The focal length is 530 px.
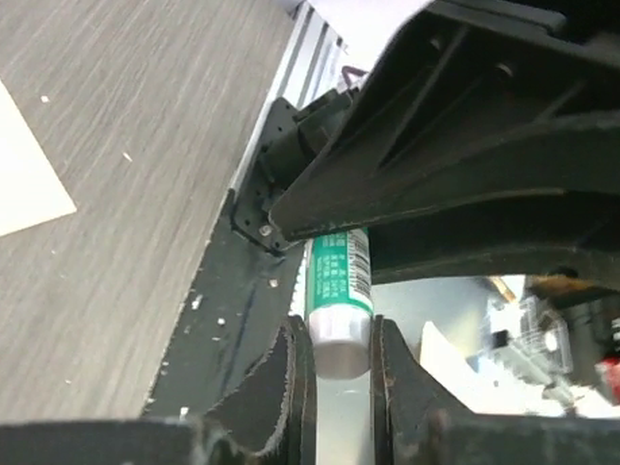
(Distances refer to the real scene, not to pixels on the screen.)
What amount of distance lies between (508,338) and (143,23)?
0.66 m

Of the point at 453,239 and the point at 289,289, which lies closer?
the point at 453,239

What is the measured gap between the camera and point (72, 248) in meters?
0.41

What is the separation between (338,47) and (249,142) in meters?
0.29

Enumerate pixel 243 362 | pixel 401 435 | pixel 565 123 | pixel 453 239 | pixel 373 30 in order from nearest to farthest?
pixel 401 435
pixel 565 123
pixel 453 239
pixel 243 362
pixel 373 30

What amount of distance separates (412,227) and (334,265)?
0.03m

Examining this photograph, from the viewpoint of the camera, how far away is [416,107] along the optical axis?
0.472ft

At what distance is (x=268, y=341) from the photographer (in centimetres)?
49.9

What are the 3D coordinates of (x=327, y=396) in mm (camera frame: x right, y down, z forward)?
(18, 166, 528)

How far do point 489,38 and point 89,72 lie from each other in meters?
0.42

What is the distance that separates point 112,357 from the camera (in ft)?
1.30

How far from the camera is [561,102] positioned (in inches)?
4.46

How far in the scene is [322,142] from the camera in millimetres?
499

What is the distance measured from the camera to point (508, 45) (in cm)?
12.7

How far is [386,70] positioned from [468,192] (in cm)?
5.1

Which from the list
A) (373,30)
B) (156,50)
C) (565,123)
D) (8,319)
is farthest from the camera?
(373,30)

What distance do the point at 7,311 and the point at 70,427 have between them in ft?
1.23

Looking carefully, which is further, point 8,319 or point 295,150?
point 295,150

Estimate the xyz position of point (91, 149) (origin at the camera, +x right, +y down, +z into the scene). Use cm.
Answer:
(-17.6, -6.7, 44.7)

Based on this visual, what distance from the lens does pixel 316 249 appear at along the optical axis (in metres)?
0.15

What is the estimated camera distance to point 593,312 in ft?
11.84

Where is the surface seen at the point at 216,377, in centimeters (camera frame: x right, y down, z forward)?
(-7.8, 12.3, 45.0)

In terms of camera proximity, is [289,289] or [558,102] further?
[289,289]
